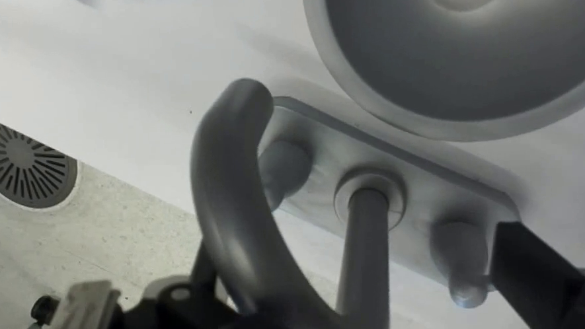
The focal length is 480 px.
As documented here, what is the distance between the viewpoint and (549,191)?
0.869ft

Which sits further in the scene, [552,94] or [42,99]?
[42,99]

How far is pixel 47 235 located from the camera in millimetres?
1012

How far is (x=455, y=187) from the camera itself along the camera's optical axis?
25.7cm

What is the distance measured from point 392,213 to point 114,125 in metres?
0.189

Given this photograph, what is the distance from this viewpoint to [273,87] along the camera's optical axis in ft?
0.939

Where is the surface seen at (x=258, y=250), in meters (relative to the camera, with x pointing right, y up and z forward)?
(-0.009, -0.022, 0.122)

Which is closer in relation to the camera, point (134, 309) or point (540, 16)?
point (134, 309)

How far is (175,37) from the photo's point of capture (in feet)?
0.947

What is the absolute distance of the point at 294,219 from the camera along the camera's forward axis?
1.014 feet

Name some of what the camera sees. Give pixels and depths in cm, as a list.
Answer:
- grey sink bowl (468, 78): 25.8 cm
- grey toy tap (234, 198): 12.8 cm

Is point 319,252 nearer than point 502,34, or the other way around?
point 502,34

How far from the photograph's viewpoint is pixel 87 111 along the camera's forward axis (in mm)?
319

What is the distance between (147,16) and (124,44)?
24mm

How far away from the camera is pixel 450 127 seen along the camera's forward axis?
0.843 feet

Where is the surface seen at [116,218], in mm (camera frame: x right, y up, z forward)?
(-351, -108, 952)

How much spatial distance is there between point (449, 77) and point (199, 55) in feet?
0.464

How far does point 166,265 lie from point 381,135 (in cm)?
78.2
